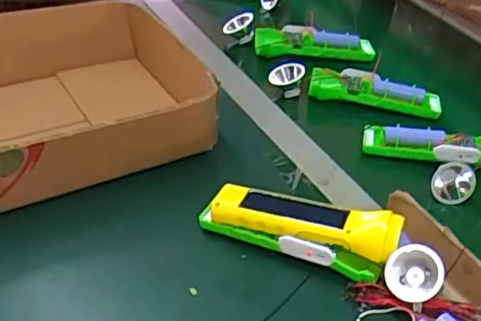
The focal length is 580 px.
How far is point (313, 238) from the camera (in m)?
0.48
